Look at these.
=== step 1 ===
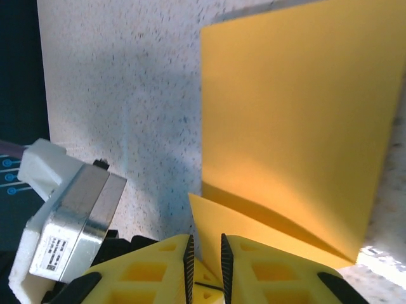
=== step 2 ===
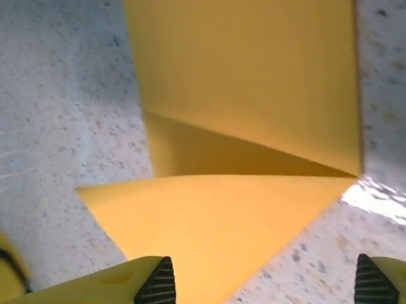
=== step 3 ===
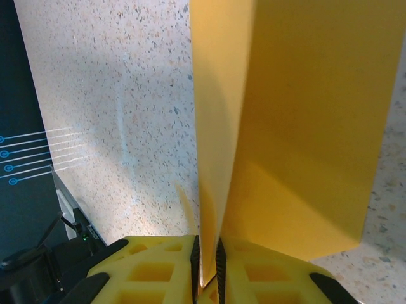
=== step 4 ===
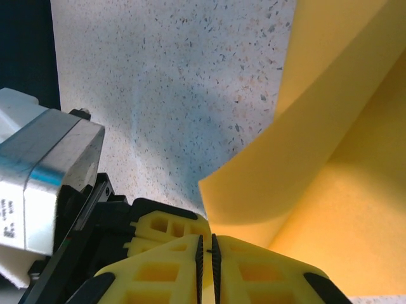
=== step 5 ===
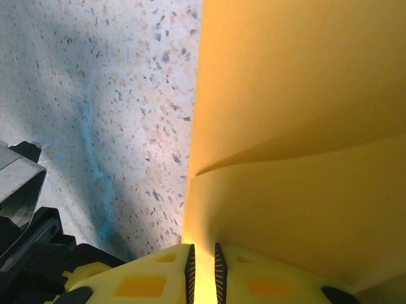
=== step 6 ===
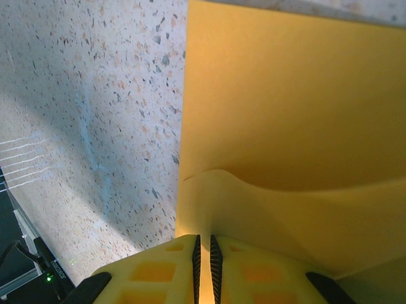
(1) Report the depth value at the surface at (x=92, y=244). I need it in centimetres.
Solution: 21.3 centimeters
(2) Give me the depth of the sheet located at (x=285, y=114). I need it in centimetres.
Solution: 5.8 centimeters
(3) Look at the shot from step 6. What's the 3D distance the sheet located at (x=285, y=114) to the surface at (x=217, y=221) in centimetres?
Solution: 4.6 centimeters
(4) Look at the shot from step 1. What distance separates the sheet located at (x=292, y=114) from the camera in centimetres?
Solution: 11.4 centimeters
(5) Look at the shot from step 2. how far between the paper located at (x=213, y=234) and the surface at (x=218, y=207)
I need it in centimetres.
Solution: 1.3 centimeters
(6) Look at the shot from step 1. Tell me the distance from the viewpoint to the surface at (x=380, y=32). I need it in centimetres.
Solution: 8.6 centimeters
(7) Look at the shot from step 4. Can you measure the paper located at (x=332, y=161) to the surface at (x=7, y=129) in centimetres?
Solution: 13.3 centimeters
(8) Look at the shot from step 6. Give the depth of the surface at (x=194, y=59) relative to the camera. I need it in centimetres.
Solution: 7.1 centimeters
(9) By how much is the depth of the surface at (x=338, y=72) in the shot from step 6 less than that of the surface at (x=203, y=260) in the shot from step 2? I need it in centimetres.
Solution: 12.3 centimeters
